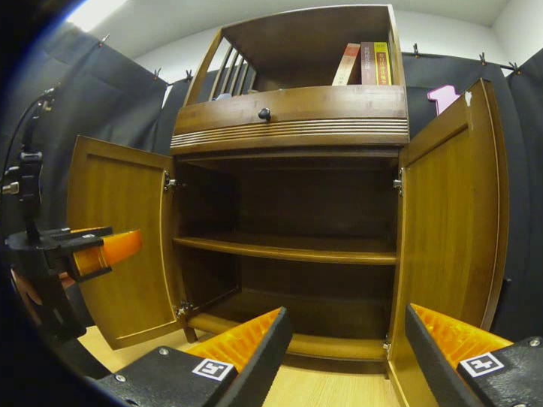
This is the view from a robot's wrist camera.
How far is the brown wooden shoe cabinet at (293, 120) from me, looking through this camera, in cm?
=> 46.3 cm.
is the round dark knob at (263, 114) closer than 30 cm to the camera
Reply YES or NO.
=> NO.
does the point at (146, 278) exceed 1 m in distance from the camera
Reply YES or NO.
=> NO.
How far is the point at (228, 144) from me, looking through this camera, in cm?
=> 51.5 cm.
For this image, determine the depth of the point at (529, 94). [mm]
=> 505 mm.
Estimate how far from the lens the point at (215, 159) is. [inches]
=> 22.4 in.
